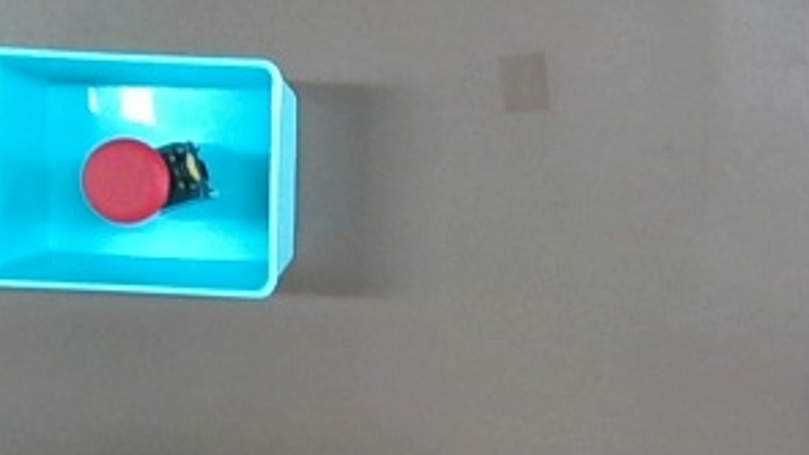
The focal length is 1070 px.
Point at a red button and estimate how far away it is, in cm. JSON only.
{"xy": [124, 168], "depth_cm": 47.1}
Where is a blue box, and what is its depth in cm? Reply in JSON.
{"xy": [39, 105], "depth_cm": 53.3}
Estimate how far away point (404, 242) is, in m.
0.560
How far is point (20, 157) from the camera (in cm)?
52.1
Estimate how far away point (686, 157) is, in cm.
55.8
